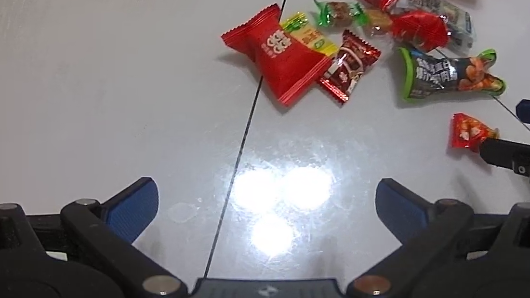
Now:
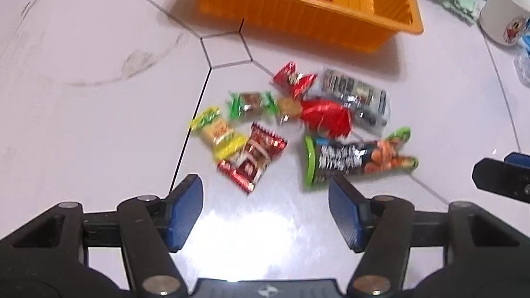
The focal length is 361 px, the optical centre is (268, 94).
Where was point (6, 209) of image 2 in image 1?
[55, 128]
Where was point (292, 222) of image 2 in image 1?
[385, 140]
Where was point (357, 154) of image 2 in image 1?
[451, 68]
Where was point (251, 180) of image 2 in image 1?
[345, 90]
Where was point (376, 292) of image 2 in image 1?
on the gripper
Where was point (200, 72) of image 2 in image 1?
out of view
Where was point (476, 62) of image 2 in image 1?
out of view
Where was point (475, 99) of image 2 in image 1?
out of view
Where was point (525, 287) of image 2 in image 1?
on the gripper
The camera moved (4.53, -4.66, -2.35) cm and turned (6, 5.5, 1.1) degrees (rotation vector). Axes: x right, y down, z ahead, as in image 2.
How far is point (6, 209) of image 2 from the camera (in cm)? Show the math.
Match in image 1: (55, 128)
Lens distortion: too large to triangulate
Depth by eye ≈ 23.2 cm
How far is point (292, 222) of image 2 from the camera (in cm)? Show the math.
Match in image 1: (385, 140)
Lens distortion: too large to triangulate
Depth by eye ≈ 27.8 cm
